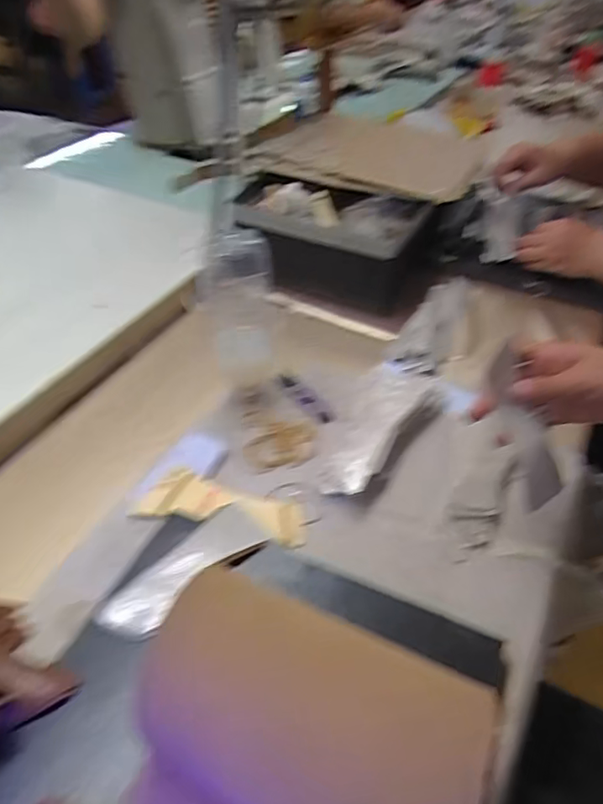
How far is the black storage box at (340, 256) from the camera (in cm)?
80.7
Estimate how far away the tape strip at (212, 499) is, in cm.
54.7
